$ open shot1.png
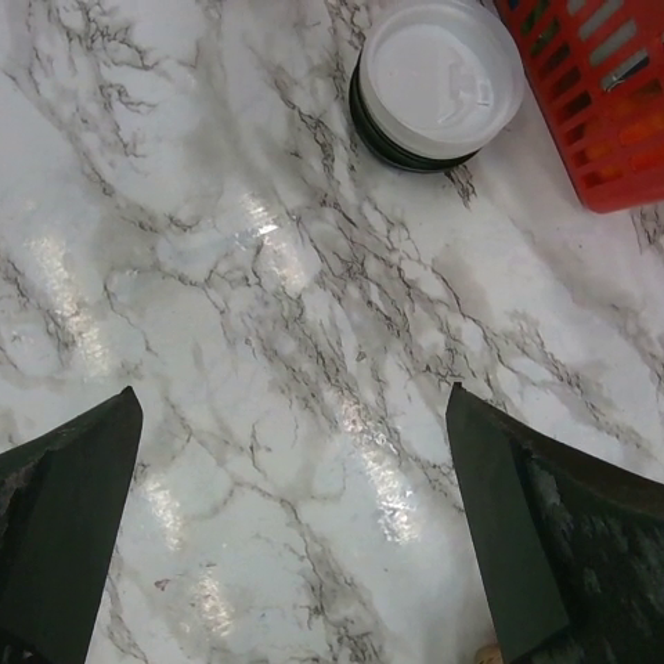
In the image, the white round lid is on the right.
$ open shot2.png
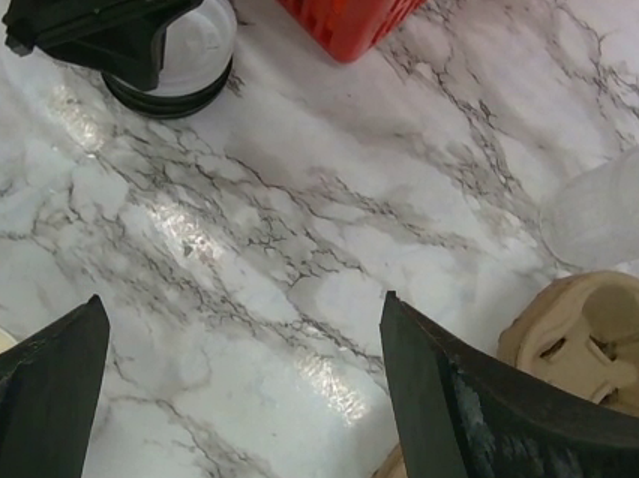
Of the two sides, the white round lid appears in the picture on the left.
